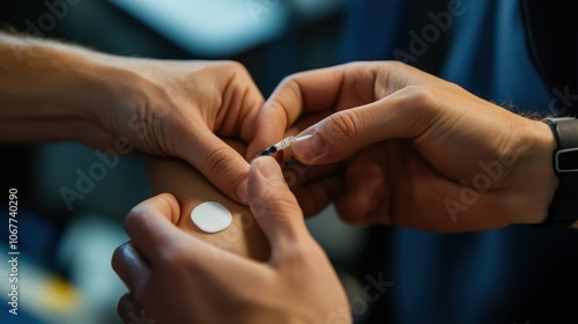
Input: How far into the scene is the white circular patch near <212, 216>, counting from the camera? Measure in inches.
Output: The z-distance from the camera to the white circular patch near <212, 216> is 15.9 in.
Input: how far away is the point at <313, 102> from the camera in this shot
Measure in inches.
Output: The range from the camera to the point at <313, 102> is 18.7 in.
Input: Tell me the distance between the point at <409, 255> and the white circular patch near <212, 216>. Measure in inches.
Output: Straight-line distance, the point at <409, 255> to the white circular patch near <212, 216>: 5.9 in.
